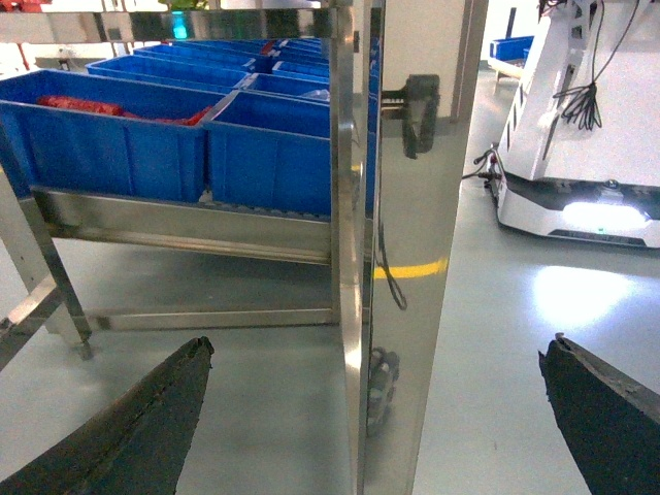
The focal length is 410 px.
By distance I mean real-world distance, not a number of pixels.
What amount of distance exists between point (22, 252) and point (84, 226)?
130mm

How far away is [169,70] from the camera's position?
141.2 cm

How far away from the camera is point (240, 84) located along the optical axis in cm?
125.1

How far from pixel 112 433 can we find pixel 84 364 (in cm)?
96.5

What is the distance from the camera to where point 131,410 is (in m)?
0.08

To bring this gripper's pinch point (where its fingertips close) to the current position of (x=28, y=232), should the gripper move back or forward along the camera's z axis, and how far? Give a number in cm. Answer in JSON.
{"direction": "forward", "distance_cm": 62.1}

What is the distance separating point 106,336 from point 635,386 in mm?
1057

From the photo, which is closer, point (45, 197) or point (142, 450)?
point (142, 450)

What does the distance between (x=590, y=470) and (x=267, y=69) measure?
6.552ft

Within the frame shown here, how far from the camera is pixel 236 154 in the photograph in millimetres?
827

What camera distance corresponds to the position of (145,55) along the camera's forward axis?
148.1cm

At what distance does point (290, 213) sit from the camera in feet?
2.92

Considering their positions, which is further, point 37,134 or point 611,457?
point 37,134

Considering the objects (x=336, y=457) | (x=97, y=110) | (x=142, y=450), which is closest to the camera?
(x=142, y=450)

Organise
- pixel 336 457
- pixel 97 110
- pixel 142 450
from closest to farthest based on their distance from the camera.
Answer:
pixel 142 450, pixel 336 457, pixel 97 110

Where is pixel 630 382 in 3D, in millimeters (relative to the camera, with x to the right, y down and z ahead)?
(56, 24, 78)

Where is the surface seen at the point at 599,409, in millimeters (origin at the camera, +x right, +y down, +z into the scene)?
(51, 29, 80)

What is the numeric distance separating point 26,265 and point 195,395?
0.92 metres

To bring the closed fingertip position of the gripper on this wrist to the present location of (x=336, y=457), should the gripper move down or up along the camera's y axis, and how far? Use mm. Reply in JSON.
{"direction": "down", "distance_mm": 319}

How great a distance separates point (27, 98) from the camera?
920mm

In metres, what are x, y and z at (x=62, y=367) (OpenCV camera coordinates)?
(-0.575, 0.231, 0.867)

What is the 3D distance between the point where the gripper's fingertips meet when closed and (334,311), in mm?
845

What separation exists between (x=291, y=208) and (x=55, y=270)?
1.536ft

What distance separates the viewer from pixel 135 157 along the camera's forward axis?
0.82 metres

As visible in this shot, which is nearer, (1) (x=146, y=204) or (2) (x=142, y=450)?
(2) (x=142, y=450)

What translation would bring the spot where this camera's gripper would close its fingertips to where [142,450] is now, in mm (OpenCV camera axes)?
(-44, 12, -26)

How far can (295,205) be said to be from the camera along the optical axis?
2.959 feet
